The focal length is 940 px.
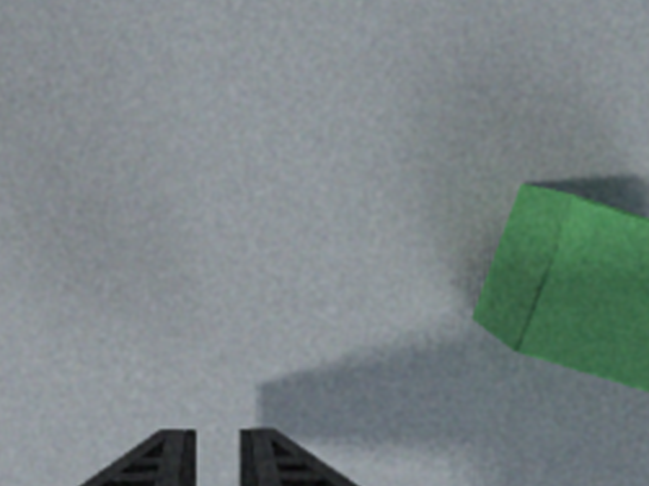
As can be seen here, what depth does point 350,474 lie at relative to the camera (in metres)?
0.187

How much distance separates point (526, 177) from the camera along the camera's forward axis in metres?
0.183

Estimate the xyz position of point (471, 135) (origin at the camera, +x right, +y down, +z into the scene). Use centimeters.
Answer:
(2.7, -2.0, 18.1)

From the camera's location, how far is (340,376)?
0.184 metres

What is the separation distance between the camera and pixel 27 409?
0.581 ft

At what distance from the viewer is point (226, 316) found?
0.180 m

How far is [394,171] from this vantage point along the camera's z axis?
0.590ft

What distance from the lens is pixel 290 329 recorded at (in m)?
0.181

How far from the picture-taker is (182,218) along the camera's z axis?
0.176m
